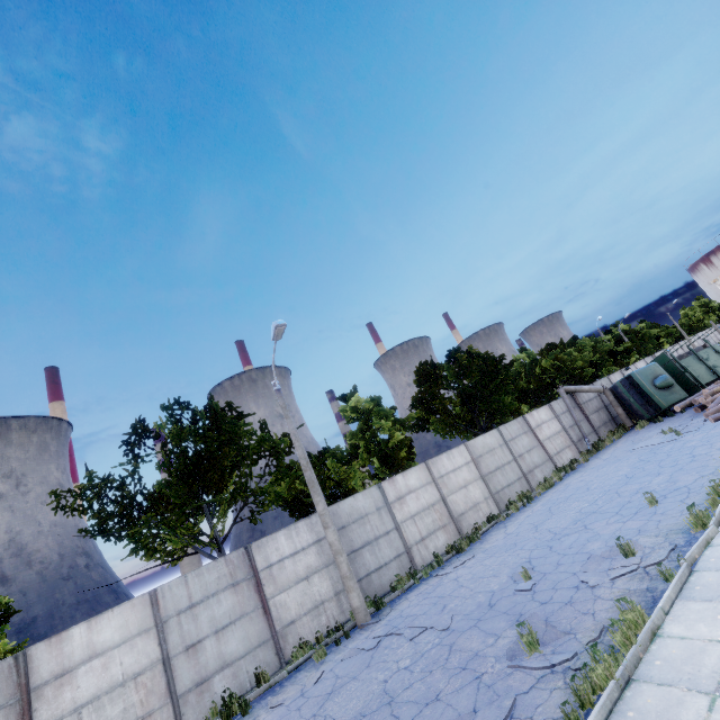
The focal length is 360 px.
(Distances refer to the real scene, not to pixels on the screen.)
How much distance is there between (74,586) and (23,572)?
820 centimetres

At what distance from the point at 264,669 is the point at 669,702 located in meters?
10.7

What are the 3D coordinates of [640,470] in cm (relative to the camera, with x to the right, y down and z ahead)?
(1115, 440, 1430)

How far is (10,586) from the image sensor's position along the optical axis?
5834cm

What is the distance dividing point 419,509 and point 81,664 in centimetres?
1193

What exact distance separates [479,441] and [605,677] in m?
14.7

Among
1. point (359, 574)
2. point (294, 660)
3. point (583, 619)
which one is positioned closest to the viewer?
point (583, 619)

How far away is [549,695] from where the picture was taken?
17.7ft

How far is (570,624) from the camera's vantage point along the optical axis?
6.81 meters

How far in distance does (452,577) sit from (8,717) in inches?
475

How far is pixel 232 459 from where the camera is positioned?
17906 millimetres

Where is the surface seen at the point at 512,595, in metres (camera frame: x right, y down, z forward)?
(3.81, 5.90, 9.01)

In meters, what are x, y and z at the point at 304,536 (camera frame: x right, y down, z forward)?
(-2.06, 6.50, 13.30)

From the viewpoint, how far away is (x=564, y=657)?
19.5 ft

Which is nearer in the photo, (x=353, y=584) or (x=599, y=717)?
(x=599, y=717)

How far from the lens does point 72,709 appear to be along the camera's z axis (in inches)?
355

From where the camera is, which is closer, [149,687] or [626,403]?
[149,687]

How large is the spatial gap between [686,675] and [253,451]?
1497 centimetres

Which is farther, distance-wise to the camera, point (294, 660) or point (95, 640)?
point (294, 660)

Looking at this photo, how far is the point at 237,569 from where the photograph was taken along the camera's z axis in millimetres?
11938

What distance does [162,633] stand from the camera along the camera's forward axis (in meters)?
10.4

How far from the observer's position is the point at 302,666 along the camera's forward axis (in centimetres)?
1066

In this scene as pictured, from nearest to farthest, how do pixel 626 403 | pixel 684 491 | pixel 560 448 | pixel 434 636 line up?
pixel 434 636, pixel 684 491, pixel 560 448, pixel 626 403
